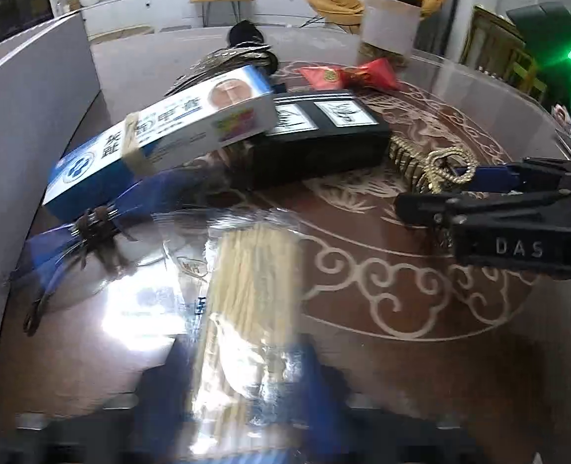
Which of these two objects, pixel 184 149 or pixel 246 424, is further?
pixel 184 149

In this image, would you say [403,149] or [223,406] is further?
[403,149]

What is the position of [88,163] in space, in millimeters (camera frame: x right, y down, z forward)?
(-110, -42, 145)

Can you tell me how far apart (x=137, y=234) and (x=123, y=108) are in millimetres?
167

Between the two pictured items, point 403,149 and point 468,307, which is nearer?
point 468,307

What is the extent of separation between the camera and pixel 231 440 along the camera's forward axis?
80mm

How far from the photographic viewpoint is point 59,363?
106mm

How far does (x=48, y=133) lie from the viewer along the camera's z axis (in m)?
0.171

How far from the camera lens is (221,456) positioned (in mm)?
75

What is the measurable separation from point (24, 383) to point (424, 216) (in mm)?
233

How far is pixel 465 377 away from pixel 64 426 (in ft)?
0.573

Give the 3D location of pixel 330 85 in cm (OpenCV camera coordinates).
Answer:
(4.8, -14.3, 27.3)

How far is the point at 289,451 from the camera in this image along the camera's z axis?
80mm

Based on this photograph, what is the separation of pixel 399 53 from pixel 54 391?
0.531m

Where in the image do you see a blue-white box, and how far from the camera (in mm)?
(166, 136), 143 mm

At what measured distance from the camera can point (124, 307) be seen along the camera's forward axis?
0.429 feet

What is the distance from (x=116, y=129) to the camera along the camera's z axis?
15.8cm

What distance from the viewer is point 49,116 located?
0.557 ft
